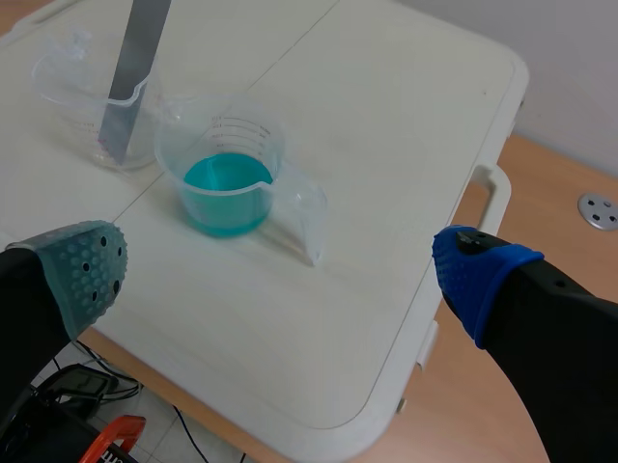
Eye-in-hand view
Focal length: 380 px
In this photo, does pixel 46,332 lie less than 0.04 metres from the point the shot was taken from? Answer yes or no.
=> No
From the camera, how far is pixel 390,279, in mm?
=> 324
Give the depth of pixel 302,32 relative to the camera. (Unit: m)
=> 0.488
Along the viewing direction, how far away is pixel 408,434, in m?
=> 0.432
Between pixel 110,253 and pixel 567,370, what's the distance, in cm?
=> 10.9
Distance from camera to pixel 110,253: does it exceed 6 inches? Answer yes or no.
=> No
